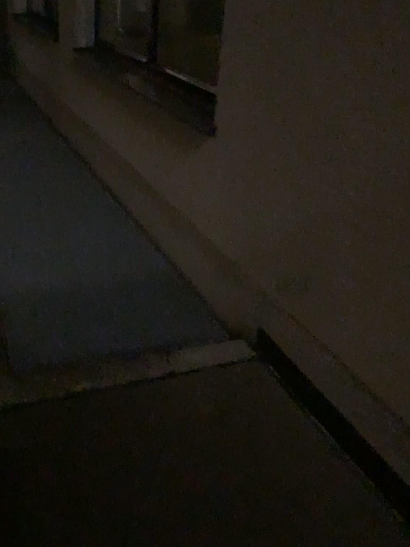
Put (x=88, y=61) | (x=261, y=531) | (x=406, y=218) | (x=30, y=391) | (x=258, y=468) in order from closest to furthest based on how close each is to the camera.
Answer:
(x=406, y=218)
(x=261, y=531)
(x=258, y=468)
(x=30, y=391)
(x=88, y=61)

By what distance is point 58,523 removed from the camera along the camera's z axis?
1655 mm

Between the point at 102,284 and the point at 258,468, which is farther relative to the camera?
the point at 102,284

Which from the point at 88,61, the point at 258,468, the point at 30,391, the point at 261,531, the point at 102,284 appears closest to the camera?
the point at 261,531

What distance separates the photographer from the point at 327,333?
1.99m

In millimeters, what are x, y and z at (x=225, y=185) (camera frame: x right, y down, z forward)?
(91, -386, 2537)

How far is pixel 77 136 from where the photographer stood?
4.81m

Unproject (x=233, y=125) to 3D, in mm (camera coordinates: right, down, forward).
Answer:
(121, -620, 2407)

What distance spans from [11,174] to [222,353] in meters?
2.53

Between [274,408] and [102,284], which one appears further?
[102,284]

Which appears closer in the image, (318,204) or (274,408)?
(318,204)

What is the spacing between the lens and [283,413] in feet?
6.95

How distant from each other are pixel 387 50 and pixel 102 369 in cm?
149

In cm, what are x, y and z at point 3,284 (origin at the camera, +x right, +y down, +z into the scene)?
(-97, 5, 278)

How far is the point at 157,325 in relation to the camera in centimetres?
256

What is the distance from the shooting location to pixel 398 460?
175cm

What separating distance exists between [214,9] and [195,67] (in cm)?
40

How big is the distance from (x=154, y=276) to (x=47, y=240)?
0.71 m

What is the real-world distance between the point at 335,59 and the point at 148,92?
5.70 ft

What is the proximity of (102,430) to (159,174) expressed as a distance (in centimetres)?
168

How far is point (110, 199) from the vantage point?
13.1 ft

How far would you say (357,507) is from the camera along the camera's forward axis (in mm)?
1775

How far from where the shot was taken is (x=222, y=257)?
2.65 m
